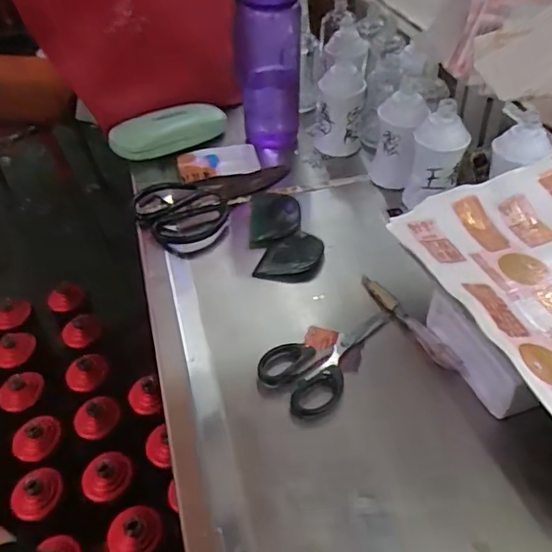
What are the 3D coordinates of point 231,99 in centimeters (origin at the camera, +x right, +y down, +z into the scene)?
(-6.1, -24.3, 75.8)

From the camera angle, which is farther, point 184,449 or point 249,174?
point 249,174

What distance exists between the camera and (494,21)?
0.469 metres

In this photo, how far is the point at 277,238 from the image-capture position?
0.574 meters

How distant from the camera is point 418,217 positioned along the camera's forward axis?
1.657 ft

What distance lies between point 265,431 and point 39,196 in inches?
66.11

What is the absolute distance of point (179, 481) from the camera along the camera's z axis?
0.385 metres

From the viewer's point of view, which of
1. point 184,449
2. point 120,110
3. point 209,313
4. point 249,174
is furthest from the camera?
point 120,110

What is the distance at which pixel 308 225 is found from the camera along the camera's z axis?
0.622 metres

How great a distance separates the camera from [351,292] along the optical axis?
1.706 ft

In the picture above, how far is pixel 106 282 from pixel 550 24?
1.730m

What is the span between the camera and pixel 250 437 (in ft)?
1.356

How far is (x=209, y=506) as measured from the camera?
37.3cm

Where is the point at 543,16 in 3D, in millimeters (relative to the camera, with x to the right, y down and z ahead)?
(220, -214, 454)

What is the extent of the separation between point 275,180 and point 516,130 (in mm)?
261

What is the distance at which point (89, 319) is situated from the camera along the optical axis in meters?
1.108

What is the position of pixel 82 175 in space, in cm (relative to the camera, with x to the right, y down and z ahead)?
(-60.9, -31.7, 174.1)

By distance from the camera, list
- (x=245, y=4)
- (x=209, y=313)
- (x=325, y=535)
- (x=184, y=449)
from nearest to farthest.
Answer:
(x=325, y=535) → (x=184, y=449) → (x=209, y=313) → (x=245, y=4)

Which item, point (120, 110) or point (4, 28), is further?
point (4, 28)

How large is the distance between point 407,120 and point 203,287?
0.931 feet

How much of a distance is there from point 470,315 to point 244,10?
40.6cm

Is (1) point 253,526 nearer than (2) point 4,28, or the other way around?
(1) point 253,526

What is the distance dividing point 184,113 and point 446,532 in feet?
1.775
